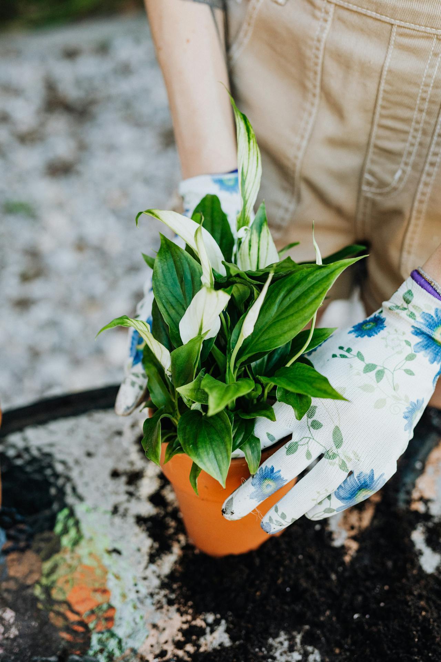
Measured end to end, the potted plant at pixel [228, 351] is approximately 29.1 cm.
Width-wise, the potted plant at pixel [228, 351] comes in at 16.4 cm.
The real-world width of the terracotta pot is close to 10.2 cm.
